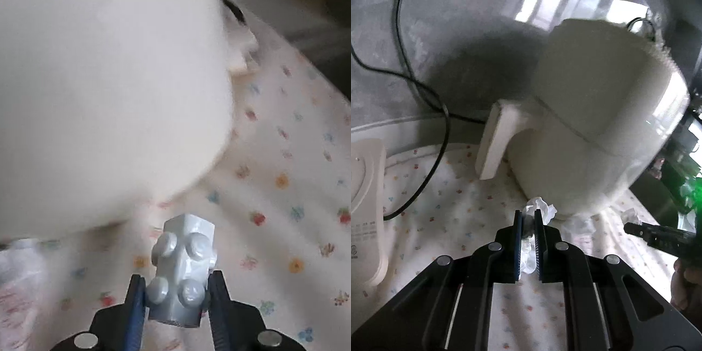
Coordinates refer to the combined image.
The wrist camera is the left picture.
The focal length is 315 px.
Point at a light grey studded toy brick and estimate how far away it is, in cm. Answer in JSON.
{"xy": [182, 277], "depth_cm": 10.8}
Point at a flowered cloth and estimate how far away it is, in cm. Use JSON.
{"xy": [327, 259], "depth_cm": 13.6}
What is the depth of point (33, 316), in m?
0.151
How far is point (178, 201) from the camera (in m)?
0.173
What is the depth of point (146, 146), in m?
0.135
